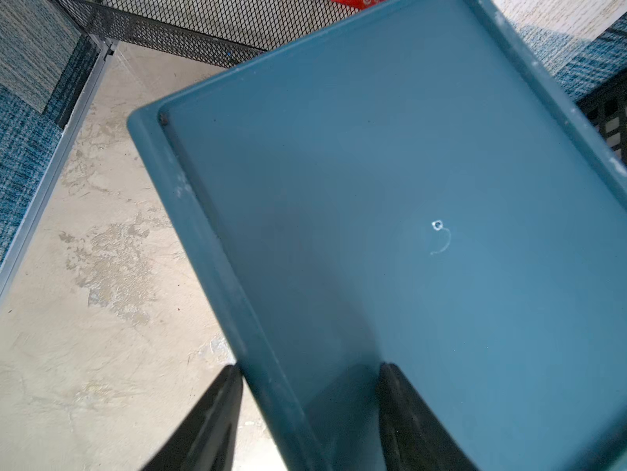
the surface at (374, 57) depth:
4.8 inches
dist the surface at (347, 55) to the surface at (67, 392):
14.5 inches
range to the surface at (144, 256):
11.6 inches
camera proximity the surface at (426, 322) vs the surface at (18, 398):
the surface at (426, 322)
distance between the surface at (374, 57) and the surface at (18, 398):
16.2 inches
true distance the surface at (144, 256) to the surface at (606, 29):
22.5 inches
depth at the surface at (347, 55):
4.7 inches
